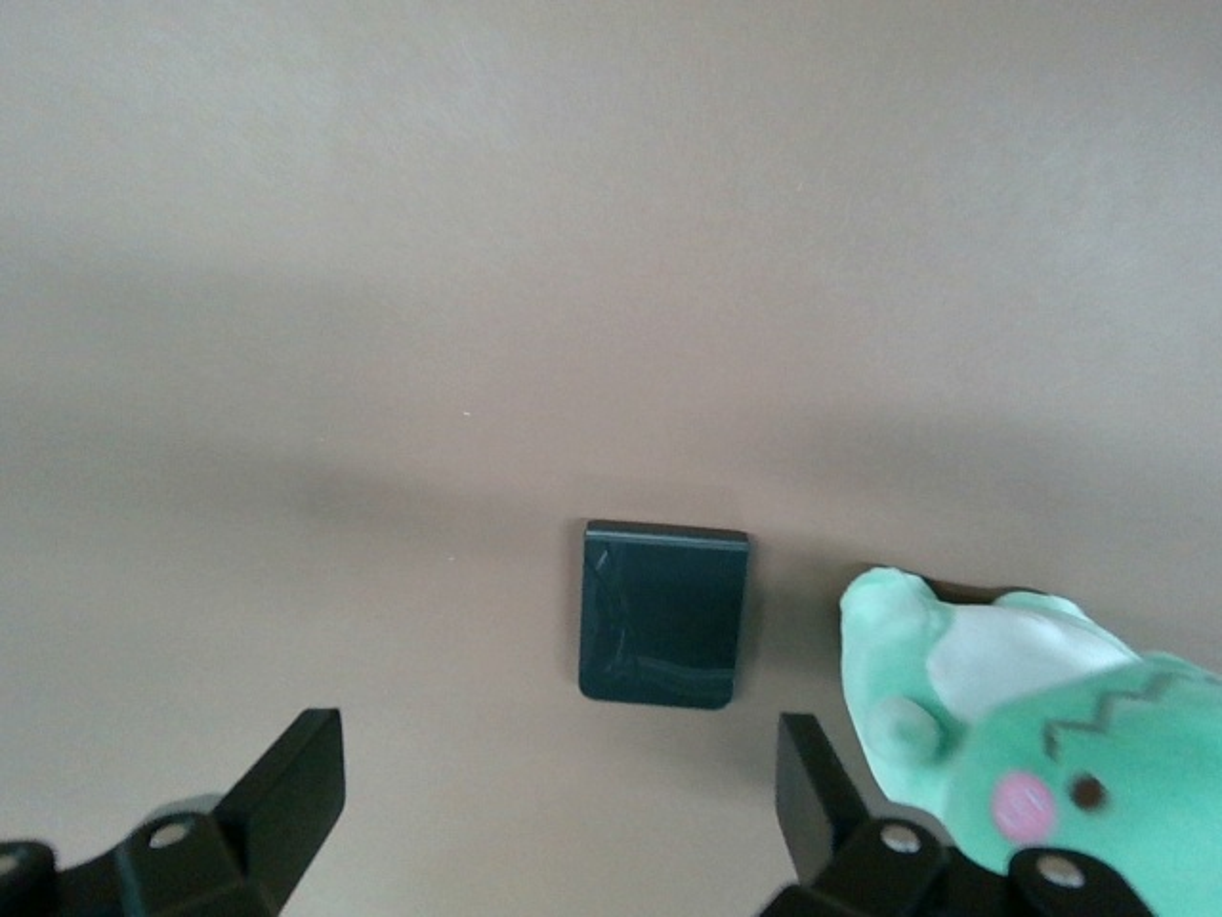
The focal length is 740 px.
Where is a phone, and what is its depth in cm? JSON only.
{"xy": [665, 616], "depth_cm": 33.1}
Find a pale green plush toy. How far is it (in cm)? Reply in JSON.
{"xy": [1014, 728], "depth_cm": 20.4}
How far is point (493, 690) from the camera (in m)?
0.363
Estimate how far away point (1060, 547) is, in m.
0.321
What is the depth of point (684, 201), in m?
0.293
